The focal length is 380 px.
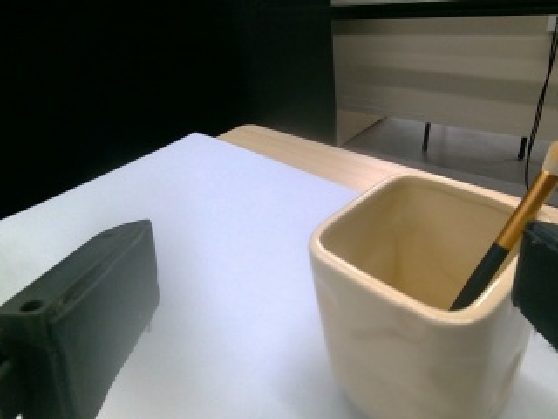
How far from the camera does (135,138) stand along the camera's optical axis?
3.031 ft

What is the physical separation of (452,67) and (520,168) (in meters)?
0.534

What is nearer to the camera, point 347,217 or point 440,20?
point 347,217

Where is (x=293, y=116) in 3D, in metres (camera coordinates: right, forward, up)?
(0.052, 1.260, 0.311)

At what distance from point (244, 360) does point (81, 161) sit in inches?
30.10

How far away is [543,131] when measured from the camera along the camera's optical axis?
117.2 centimetres

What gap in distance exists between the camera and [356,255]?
7.84 inches

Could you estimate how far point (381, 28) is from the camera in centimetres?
139.8

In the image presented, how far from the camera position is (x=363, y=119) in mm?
1980

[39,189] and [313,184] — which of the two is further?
[39,189]

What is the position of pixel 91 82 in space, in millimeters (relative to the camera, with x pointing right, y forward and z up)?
(-405, 839, 274)

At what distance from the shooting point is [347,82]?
163.9cm

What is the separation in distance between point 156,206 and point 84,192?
13.8 centimetres

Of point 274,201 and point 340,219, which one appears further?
point 274,201

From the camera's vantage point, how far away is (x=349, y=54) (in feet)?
5.113

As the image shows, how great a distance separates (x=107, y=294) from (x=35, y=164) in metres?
0.882

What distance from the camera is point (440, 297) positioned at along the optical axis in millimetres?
220

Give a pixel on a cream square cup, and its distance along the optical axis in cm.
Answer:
(415, 306), 12.5 cm
